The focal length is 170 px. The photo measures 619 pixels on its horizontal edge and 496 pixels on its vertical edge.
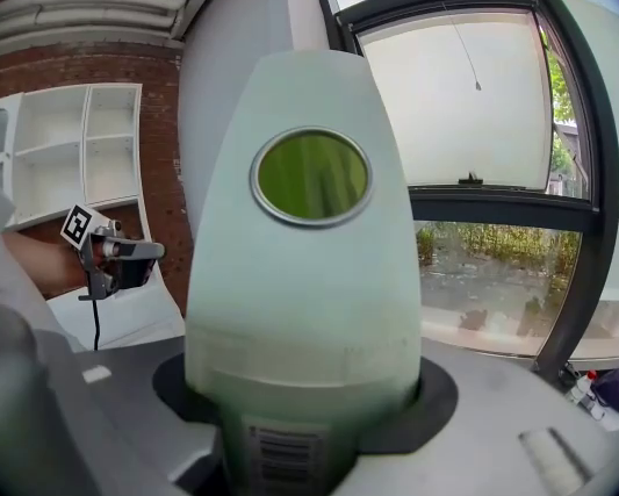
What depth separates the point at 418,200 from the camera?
1.678ft

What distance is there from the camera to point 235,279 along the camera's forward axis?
6.7 centimetres

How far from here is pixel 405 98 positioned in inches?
20.10

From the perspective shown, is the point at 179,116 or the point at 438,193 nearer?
the point at 438,193

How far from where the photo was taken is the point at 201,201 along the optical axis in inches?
36.30

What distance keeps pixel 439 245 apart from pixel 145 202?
63.88 inches

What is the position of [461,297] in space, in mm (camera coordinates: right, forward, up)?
(608, 563, -205)

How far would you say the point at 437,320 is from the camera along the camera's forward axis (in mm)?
641

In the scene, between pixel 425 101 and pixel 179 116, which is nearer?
pixel 425 101

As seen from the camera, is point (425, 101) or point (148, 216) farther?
point (148, 216)

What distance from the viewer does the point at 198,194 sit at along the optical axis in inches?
36.56

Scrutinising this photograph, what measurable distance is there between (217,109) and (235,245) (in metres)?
0.92

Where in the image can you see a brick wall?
(63,67)

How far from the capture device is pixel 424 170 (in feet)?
1.99

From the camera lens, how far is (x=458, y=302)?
0.57m

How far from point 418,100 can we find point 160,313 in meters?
1.35

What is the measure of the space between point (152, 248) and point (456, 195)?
758 mm

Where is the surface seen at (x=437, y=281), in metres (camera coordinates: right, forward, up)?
(0.513, 0.612, -0.139)
